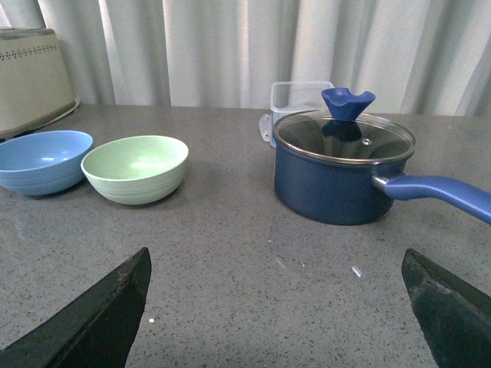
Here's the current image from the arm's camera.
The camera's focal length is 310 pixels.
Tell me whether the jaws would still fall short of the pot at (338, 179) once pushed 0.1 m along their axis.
Yes.
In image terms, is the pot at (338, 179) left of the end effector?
No.
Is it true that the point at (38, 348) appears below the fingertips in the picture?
Yes.
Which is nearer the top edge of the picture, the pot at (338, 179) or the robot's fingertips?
The pot at (338, 179).
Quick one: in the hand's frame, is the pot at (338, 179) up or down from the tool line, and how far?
0.086 m down.
